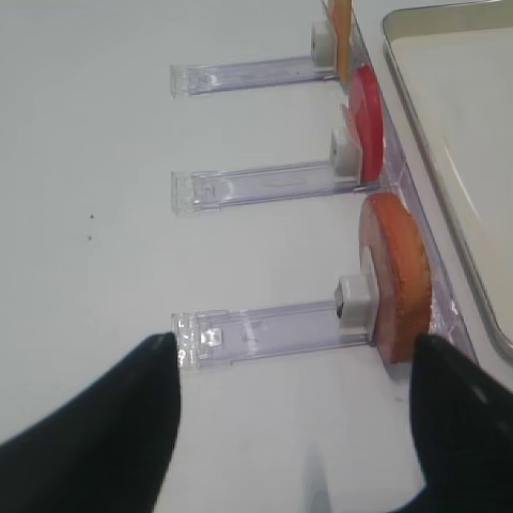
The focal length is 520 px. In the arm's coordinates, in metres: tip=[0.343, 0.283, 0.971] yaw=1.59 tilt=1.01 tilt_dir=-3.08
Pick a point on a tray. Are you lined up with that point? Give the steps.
Tray: at (502, 80)
Where the gripper would land if lowered straight down: (318, 504)
Gap right in the image ≈ 0.182 m
Gap up in the image ≈ 0.343 m
Image right, in the arm's axes = (cos(yaw), sin(yaw)) = (cos(1.59), sin(1.59)) = (-0.019, 1.000)
Image up, in the arm's axes = (-sin(yaw), cos(yaw)) = (-1.000, -0.019)
Move = gap right × image right + gap up × image up = 0.182 × (-0.019, 1.000) + 0.343 × (-1.000, -0.019) = (-0.346, 0.175) m
New position = tip + move = (0.343, 0.283) + (-0.346, 0.175) = (-0.003, 0.458) m
Length of the move = √((-0.346)² + 0.175²) = 0.388 m
Lined up (within 0.02 m)? 0.388 ≥ 0.02, so no
